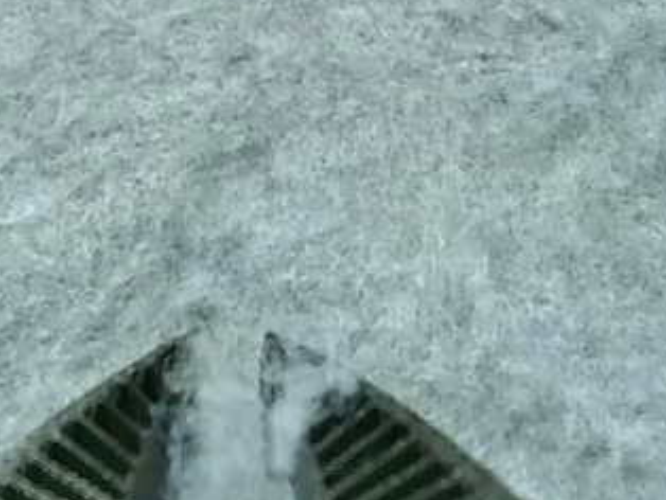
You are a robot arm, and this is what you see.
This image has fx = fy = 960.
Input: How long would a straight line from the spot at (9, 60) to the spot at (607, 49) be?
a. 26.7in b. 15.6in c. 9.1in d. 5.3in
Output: d
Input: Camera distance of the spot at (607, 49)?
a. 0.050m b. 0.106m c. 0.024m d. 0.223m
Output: d
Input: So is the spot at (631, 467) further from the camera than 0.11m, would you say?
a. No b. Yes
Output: b
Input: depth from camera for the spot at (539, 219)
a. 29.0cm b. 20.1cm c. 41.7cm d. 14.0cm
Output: b
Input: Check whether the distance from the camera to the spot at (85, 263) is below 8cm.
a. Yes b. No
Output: b
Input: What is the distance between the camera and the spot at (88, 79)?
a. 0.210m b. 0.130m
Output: a
